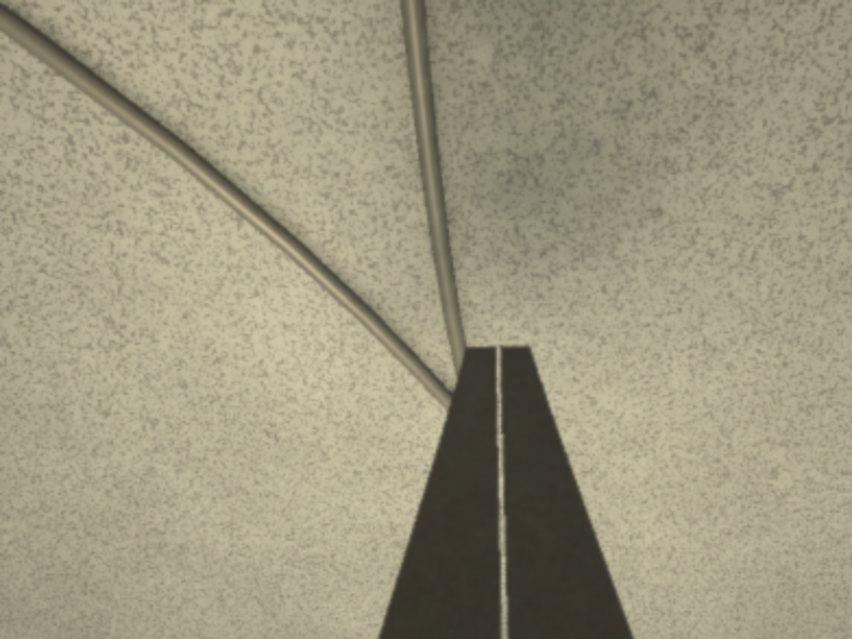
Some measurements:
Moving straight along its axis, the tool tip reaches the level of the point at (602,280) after 5.3 cm.
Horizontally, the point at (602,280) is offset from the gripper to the right.
